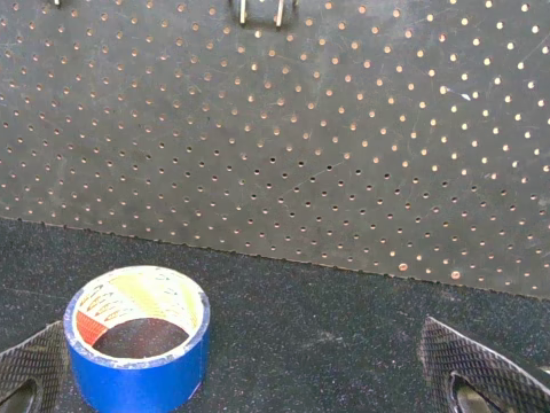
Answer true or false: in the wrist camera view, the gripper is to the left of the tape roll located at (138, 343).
false
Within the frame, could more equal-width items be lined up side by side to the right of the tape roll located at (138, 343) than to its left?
yes
